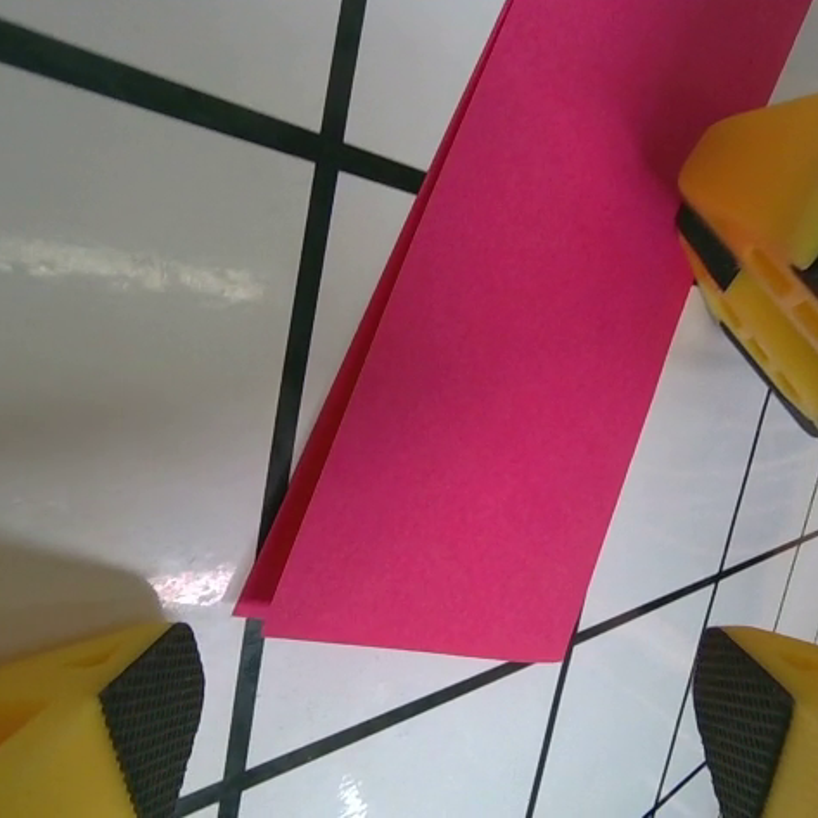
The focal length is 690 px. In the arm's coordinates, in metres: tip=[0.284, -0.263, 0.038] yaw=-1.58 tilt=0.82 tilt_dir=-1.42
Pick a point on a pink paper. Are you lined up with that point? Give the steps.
Pink paper: at (443, 523)
Where the gripper would land if lowered straight down: (321, 574)
Offset right in the picture: about 0.028 m
Offset up in the picture: about -0.002 m
Picture right, in the arm's axes = (cos(yaw), sin(yaw)) = (cos(-1.58), sin(-1.58)) = (-0.009, -1.000)
Picture up, in the arm's axes = (-sin(yaw), cos(yaw)) = (1.000, -0.009)
Move = offset right * picture right + offset up * picture up = 0.028 * (-0.009, -1.000) + (-0.002) * (1.000, -0.009) = (-0.002, -0.028) m
New position = tip + move = (0.284, -0.263) + (-0.002, -0.028) = (0.282, -0.291) m
Distance to move = sqrt((-0.002)^2 + (-0.028)^2) = 0.028 m
Lined up (within 0.02 m)? 0.028 >= 0.02, so no
